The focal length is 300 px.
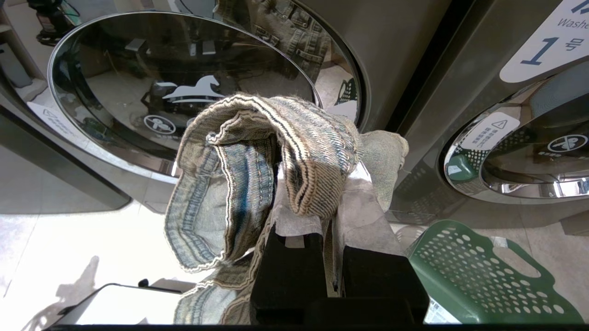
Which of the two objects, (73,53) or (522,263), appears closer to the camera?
(73,53)

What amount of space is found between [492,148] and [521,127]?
0.178ft

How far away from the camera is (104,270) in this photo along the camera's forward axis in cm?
94.0

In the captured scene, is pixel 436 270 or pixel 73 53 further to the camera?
pixel 436 270

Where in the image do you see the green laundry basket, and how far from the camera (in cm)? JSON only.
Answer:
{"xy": [478, 276], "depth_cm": 80.4}

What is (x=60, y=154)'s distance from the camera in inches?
27.67

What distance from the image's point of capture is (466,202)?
0.773m

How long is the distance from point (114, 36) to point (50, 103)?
0.644ft

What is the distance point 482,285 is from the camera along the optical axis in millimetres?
820

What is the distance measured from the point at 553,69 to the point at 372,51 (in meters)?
0.219

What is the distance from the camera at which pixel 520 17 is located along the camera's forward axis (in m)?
0.313

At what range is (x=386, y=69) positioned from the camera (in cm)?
40.5

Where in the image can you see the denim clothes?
(257, 170)

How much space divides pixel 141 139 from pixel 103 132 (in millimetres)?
62

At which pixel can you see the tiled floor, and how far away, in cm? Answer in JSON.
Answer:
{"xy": [92, 248], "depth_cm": 96.6}

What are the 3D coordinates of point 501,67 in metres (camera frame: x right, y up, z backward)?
(0.254, 0.121, -0.367)

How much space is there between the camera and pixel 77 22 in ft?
1.090

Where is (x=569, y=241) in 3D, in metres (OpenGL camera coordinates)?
(0.930, -0.259, -1.007)

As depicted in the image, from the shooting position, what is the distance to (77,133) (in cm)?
51.7

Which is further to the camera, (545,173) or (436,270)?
(436,270)
